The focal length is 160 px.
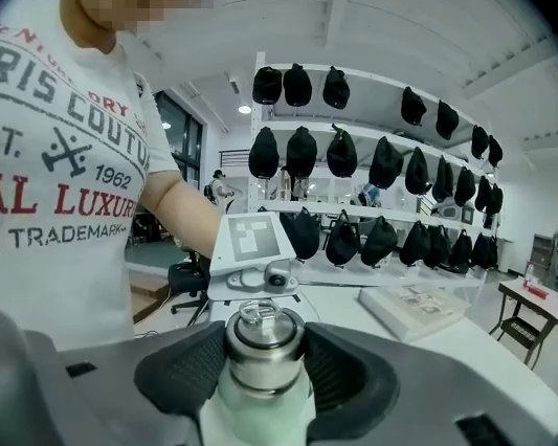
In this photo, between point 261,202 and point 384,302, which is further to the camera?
point 261,202

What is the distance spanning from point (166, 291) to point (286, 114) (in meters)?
2.216

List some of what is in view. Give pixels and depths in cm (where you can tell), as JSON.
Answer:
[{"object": "lid", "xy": [264, 350], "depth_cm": 7.3}, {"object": "booklet", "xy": [416, 308]}]

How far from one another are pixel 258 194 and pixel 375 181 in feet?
1.977

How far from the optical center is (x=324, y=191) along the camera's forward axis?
16.431ft

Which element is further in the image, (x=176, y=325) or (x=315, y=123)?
(x=176, y=325)

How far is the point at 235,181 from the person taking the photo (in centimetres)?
635.7

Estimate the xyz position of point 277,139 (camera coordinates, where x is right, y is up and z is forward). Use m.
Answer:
(-0.001, 0.478, 0.872)

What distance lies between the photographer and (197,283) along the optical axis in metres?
1.171

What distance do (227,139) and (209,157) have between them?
1.236 m

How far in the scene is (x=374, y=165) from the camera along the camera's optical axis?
28.50 inches

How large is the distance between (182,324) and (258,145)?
4.995 feet

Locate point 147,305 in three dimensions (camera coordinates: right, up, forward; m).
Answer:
(-1.338, -0.801, 1.160)

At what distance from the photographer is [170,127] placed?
4.045 meters

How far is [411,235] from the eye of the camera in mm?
721

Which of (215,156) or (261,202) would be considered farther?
(215,156)

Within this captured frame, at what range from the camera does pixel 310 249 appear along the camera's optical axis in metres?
0.737

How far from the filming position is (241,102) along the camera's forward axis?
4.594 m
